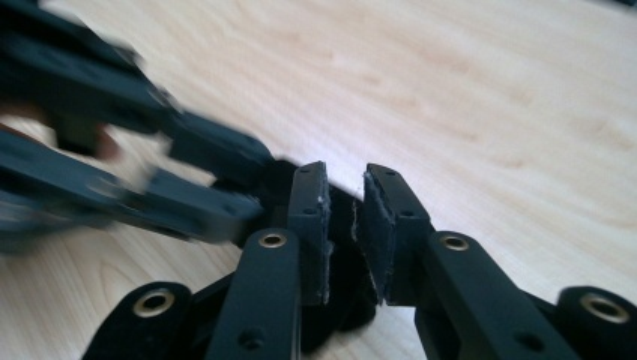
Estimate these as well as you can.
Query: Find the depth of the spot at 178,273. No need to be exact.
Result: 18 cm.
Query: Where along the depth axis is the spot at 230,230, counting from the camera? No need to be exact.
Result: 11 cm.
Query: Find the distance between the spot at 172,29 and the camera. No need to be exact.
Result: 31 cm.
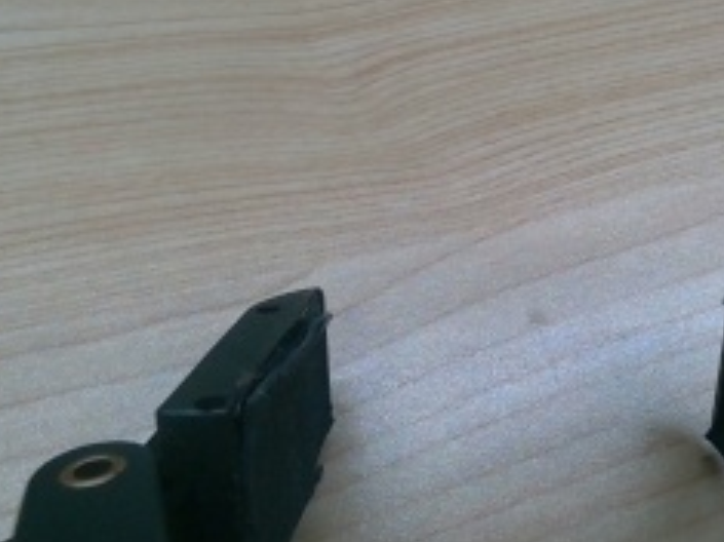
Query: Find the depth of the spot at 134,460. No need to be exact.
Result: 7 cm.
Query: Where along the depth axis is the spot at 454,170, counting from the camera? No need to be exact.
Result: 13 cm.
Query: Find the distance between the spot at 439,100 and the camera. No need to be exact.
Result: 15 cm.
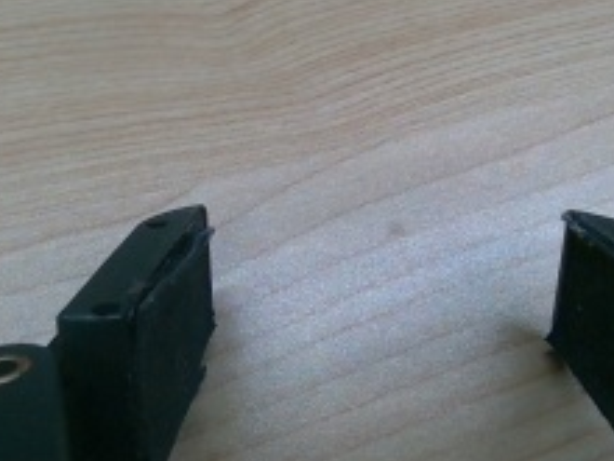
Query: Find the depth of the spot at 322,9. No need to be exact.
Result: 15 cm.
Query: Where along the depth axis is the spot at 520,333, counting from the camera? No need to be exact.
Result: 11 cm.
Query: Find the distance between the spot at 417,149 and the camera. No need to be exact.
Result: 13 cm.
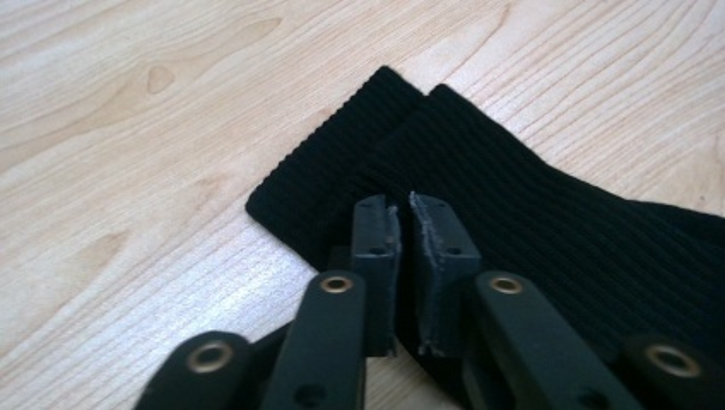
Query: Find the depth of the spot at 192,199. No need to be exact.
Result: 13 cm.
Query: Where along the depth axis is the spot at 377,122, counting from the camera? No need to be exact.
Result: 12 cm.
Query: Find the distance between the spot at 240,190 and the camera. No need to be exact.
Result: 13 cm.
